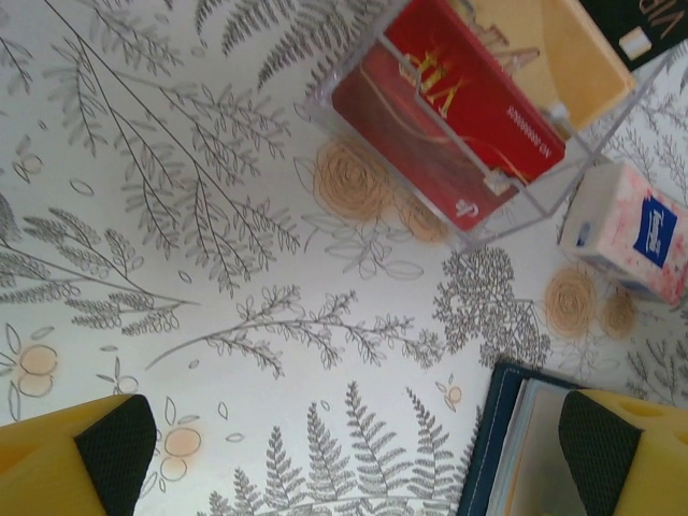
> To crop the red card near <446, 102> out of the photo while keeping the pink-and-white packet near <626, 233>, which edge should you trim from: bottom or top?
Top
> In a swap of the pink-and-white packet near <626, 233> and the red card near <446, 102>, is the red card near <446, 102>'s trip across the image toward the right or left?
Right
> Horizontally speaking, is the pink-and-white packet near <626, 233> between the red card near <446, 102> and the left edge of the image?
No
